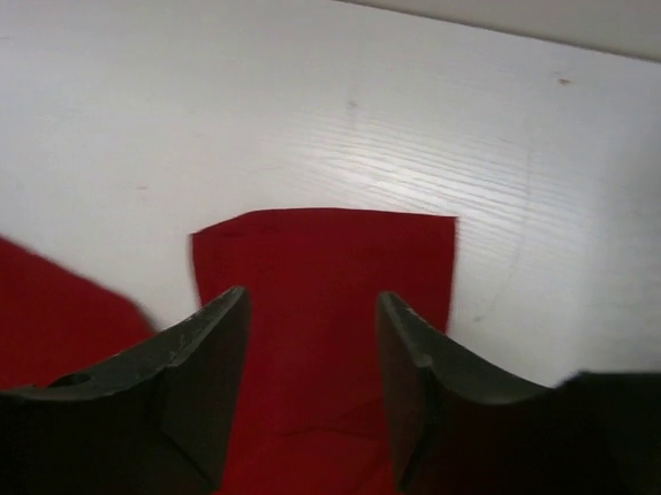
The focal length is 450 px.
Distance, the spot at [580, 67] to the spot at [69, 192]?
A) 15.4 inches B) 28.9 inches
A
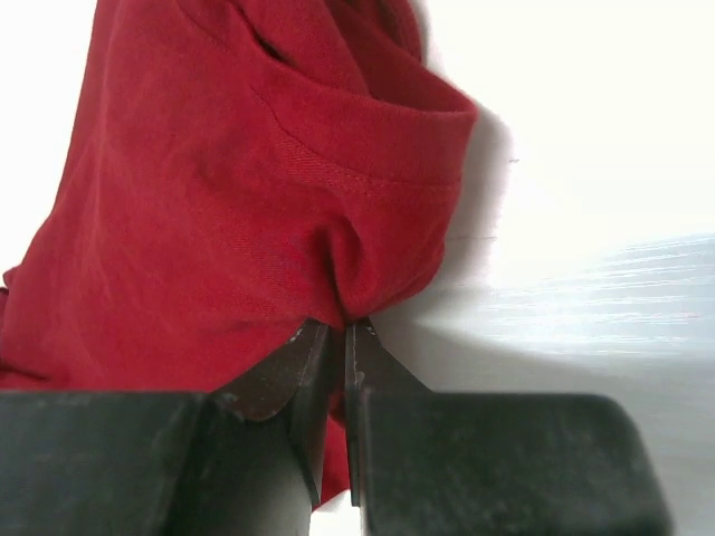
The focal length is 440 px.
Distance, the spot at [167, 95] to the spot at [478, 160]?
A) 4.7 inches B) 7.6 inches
A
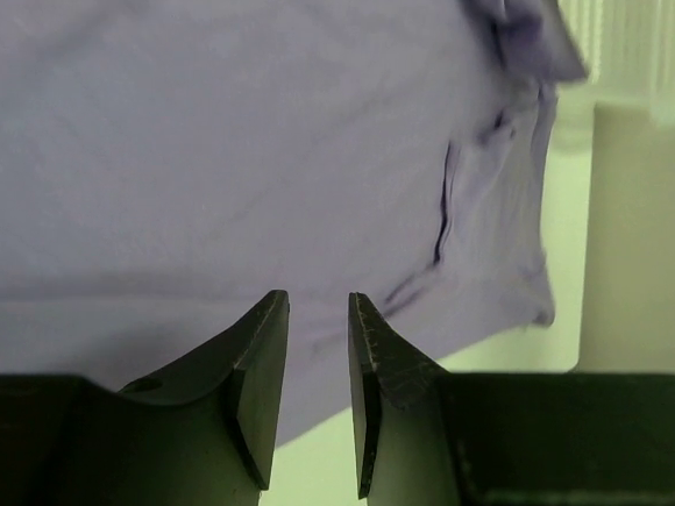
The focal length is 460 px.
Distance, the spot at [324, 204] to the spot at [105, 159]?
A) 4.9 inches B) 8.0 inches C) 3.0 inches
A
